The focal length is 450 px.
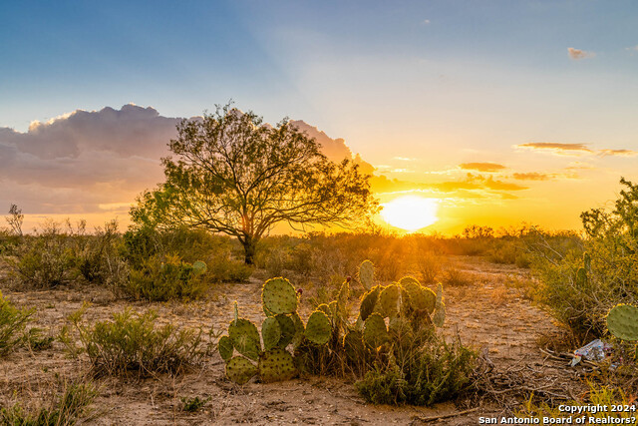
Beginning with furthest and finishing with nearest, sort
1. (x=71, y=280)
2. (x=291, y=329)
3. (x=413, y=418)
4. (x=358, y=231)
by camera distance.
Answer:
(x=358, y=231), (x=71, y=280), (x=291, y=329), (x=413, y=418)

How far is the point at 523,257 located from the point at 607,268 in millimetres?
13003

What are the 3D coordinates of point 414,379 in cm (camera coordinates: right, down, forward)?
(95, 166, 445)

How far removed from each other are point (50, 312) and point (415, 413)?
719 centimetres

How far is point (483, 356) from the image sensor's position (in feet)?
15.6

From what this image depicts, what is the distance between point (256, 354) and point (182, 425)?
4.30 ft

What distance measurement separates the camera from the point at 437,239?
2731 centimetres

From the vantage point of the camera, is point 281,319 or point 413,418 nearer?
point 413,418

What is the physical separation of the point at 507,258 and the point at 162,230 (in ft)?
47.3

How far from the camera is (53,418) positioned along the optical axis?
3.65 m

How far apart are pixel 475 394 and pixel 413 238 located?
20.1 m

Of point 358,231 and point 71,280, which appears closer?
point 71,280

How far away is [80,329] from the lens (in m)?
5.27

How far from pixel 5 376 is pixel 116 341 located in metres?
1.10

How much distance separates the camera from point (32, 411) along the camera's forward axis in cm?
358

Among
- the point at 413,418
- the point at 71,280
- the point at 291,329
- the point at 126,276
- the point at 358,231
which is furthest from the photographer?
the point at 358,231

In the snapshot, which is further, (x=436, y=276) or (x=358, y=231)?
(x=358, y=231)

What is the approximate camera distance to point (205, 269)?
1059cm

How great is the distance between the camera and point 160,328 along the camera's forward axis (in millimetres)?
6527

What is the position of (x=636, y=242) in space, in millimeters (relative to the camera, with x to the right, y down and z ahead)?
(3723, 351, 5246)

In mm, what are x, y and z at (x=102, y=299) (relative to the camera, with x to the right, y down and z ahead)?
(-4616, 1846, 9523)

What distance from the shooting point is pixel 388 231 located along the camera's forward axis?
64.1 ft

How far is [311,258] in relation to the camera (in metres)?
13.5
